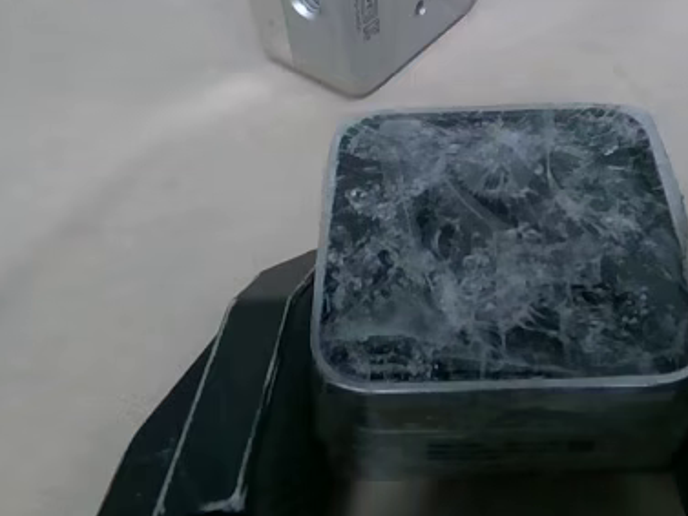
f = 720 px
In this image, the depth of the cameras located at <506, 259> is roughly 0.075 m.
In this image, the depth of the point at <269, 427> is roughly 0.062 m.
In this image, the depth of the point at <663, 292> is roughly 0.070 m.
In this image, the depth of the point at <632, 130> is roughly 0.085 m.
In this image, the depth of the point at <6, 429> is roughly 0.105 m.
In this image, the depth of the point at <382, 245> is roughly 0.078 m.
